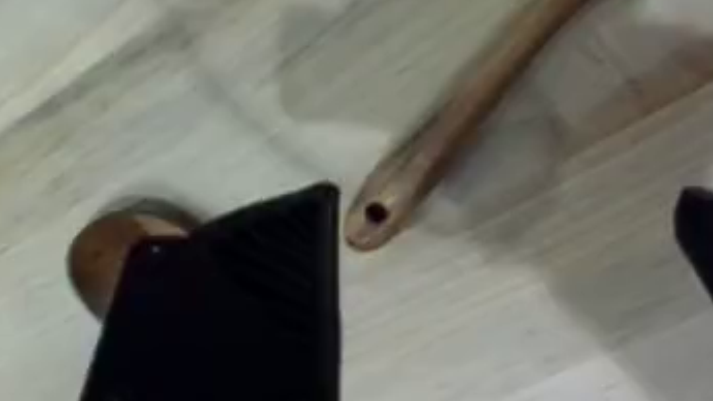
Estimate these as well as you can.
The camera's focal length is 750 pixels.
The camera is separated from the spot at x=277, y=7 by 0.297 meters.
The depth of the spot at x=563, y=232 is 0.319 meters.
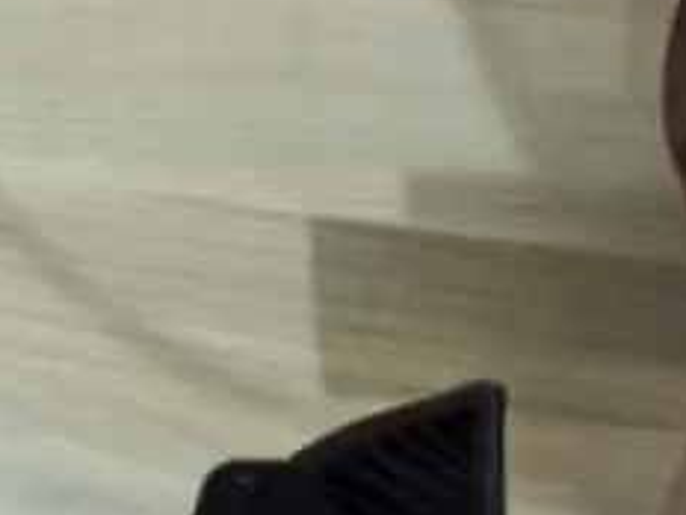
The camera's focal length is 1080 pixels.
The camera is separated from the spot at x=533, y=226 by 0.216 meters.
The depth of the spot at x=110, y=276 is 0.244 meters.
